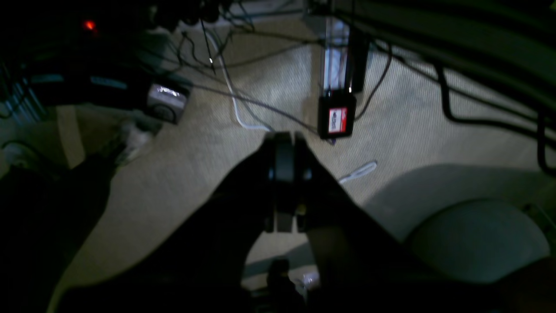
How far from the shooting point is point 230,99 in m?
0.57

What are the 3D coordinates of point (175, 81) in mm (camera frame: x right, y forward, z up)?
(-244, 537, 176)

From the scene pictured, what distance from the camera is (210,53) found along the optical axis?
512mm

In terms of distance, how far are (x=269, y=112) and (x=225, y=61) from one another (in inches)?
6.28

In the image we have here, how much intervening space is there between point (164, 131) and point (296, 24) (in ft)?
1.35

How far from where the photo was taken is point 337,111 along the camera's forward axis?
571mm

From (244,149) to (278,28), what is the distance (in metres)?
0.32

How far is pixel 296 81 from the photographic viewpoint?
1.871ft

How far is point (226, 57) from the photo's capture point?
0.52 meters

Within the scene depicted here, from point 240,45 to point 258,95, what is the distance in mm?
121

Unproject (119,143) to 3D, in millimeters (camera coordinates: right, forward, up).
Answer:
(-396, 569, 37)

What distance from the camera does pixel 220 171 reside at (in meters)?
0.70

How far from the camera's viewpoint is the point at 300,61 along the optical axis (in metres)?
0.54

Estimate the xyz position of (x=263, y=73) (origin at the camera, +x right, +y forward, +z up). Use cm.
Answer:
(-4.5, 55.2, 20.0)

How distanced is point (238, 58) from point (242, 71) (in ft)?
0.10

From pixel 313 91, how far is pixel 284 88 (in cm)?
7.4

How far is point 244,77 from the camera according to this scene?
0.55 meters

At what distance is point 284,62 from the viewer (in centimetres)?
54.1
